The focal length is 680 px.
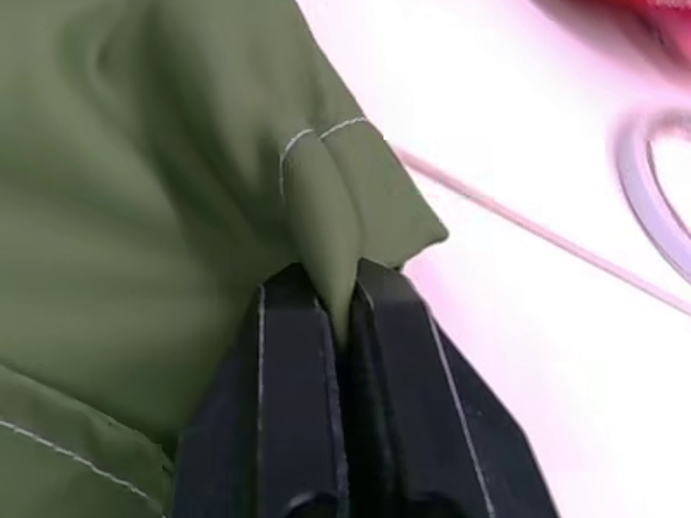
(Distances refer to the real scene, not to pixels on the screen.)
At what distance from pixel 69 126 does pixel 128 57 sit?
0.016 meters

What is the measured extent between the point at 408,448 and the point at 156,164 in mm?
66

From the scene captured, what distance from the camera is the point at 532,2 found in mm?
290

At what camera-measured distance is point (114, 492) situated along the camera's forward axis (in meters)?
0.090

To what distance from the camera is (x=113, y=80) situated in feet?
0.373

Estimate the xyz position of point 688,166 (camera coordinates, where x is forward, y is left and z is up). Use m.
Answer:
(0.273, -0.129, 0.036)

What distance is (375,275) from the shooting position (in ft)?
0.268

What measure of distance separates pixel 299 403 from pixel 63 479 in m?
0.044

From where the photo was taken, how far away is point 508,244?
214 millimetres

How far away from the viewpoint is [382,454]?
64 millimetres

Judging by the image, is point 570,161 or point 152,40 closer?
point 152,40

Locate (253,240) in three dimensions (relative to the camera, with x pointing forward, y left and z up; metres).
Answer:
(0.100, 0.014, 0.003)

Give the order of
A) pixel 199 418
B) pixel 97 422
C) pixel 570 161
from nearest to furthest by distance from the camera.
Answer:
pixel 199 418 → pixel 97 422 → pixel 570 161

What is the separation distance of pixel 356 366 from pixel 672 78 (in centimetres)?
28.5

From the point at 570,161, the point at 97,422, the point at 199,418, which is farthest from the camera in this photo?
the point at 570,161

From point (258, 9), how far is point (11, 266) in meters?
0.057

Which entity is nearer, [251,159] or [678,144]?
[251,159]

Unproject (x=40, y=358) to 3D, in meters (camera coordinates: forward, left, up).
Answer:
(0.094, 0.043, -0.014)

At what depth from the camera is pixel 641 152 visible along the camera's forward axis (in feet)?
0.868

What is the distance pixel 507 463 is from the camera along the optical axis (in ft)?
0.212

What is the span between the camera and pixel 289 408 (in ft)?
0.209

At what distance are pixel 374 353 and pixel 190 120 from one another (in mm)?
52
